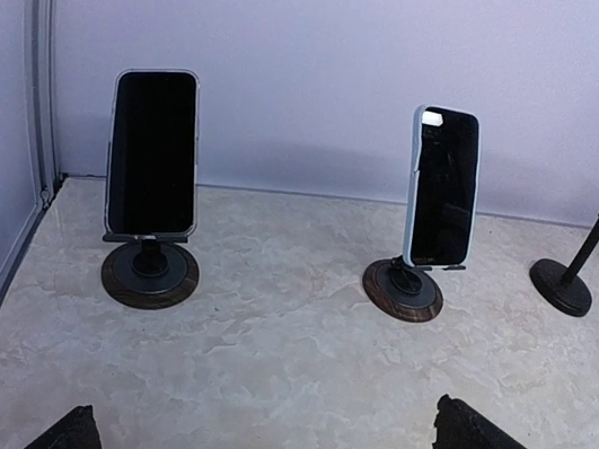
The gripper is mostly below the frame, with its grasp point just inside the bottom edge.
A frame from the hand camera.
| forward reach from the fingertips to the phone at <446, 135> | 27 centimeters |
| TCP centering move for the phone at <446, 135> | right: 17 centimeters / up: 2 centimeters |
